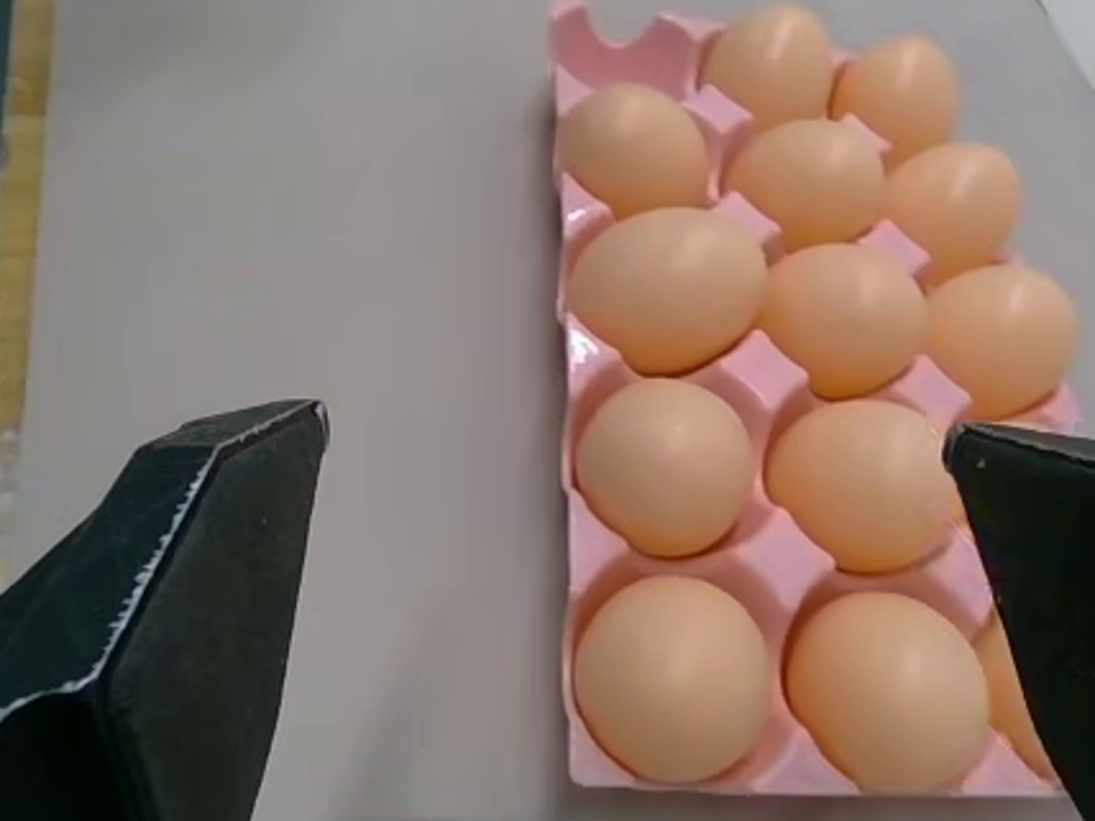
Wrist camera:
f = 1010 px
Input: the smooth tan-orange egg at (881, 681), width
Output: approximately 3.9 cm
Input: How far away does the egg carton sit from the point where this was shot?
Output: approximately 21.3 cm
